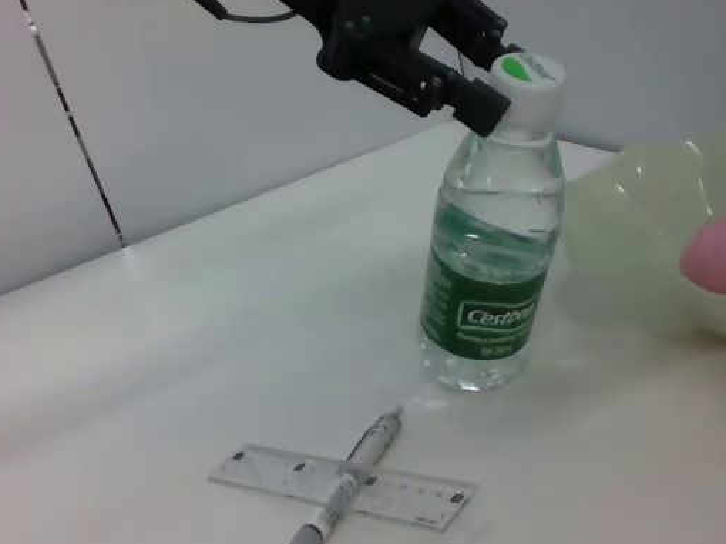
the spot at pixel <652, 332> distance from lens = 468 mm
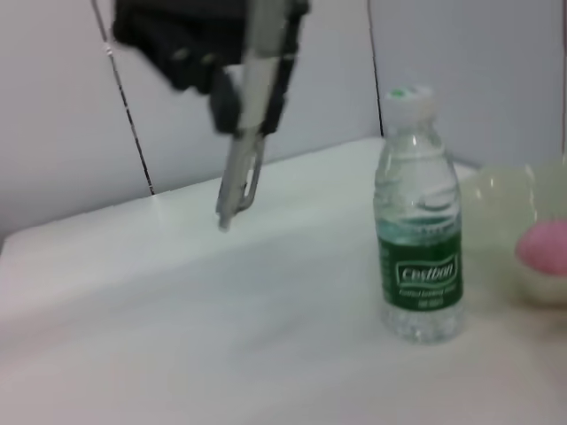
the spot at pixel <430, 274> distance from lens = 364 mm
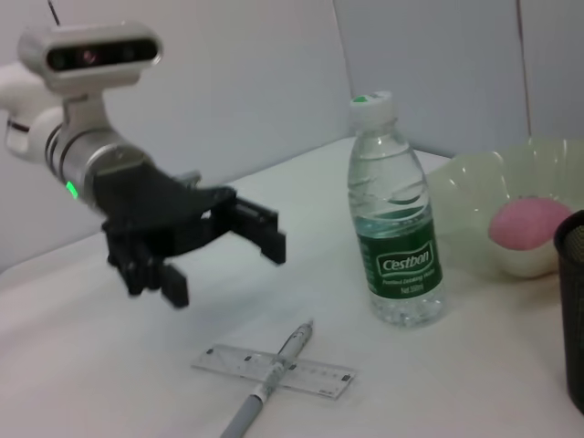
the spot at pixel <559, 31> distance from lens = 515 mm
